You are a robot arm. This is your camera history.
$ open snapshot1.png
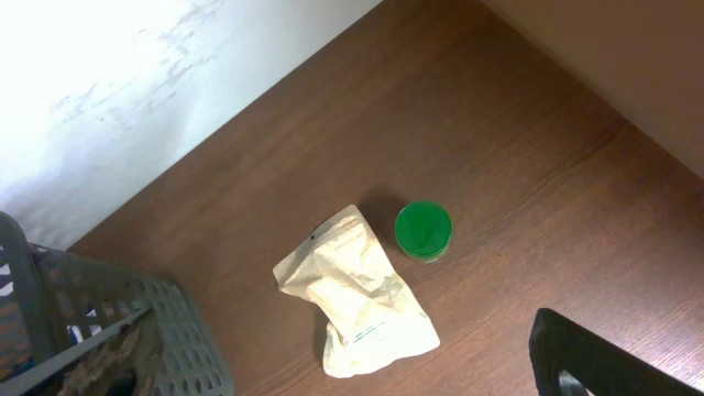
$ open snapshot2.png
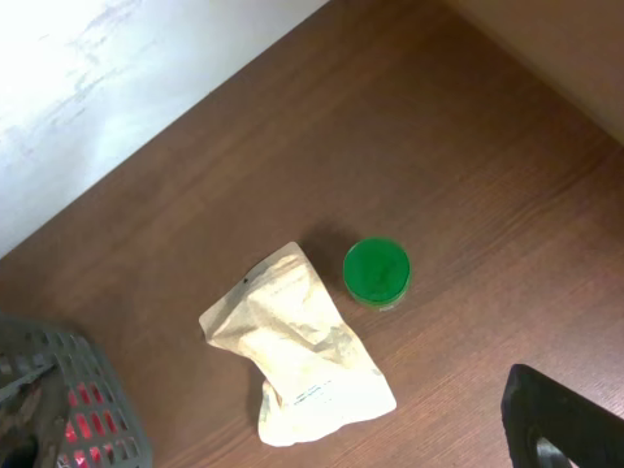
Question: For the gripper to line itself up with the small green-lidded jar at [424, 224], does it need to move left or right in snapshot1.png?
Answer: Right

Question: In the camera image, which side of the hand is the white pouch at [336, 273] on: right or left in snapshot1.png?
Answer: Left

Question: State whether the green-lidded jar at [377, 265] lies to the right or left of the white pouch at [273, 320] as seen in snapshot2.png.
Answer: Right

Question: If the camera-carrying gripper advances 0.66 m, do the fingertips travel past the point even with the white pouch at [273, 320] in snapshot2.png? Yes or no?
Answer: Yes

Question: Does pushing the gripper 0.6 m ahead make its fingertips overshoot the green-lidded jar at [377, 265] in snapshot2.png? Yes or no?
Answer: Yes

